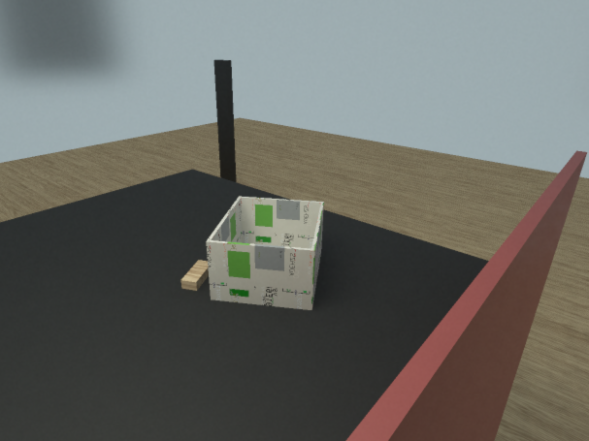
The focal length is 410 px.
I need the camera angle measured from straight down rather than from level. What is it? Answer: approx. 66°
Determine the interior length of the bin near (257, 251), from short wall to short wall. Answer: approx. 26 cm
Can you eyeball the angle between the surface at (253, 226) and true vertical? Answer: approx. 0°
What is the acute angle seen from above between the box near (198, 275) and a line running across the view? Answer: approx. 78°
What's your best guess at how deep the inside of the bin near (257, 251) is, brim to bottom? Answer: approx. 14 cm
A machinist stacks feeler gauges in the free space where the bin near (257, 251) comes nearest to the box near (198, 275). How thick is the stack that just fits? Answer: approx. 4 cm
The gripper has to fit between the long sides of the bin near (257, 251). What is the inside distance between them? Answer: approx. 22 cm
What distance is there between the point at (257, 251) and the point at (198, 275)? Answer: approx. 20 cm
